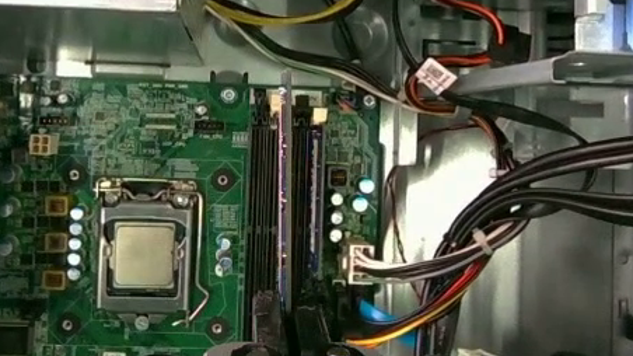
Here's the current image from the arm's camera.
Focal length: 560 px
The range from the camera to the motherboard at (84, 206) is 0.280 meters.
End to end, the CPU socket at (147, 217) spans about 0.067 meters.
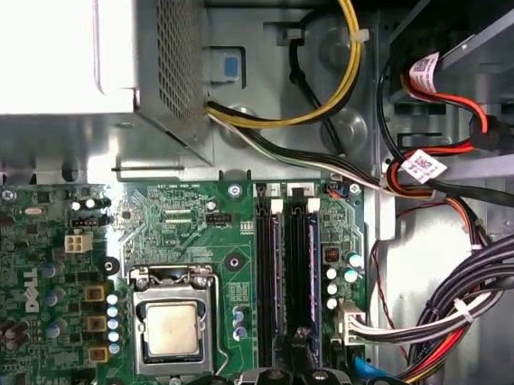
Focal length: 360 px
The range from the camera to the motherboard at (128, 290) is 0.213 meters.
